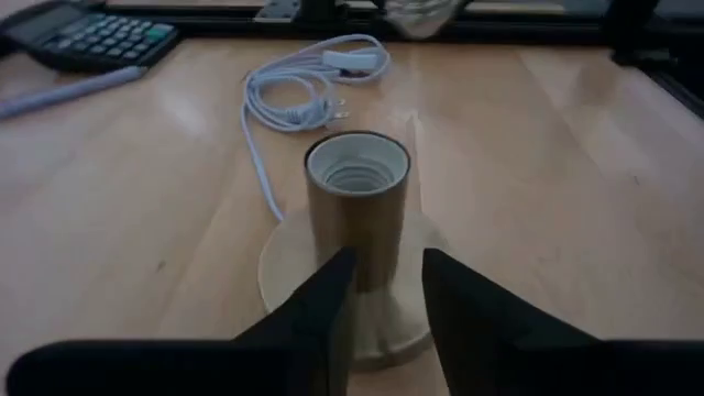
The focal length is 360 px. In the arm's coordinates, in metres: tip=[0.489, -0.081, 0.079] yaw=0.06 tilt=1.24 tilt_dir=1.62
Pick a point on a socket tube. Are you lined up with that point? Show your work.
Socket tube: at (356, 209)
Going straight down, the gripper lands at: (377, 355)
Gap right in the image ≈ -0.009 m
Gap up in the image ≈ 0.014 m
Image right, in the arm's axes = (cos(yaw), sin(yaw)) = (cos(0.06), sin(0.06)) = (0.998, 0.060)
Image up, in the arm's axes = (-sin(yaw), cos(yaw)) = (-0.060, 0.998)
Move = gap right · image right + gap up · image up = -0.009 · (0.998, 0.060) + 0.014 · (-0.060, 0.998) = (-0.010, 0.013) m
Target = tip + move = (0.489, -0.081) + (-0.010, 0.013) = (0.479, -0.068) m
Distance to move = √((-0.010)² + 0.013²) = 0.016 m
Lined up (within 0.02 m)? 0.016 < 0.02, so yes
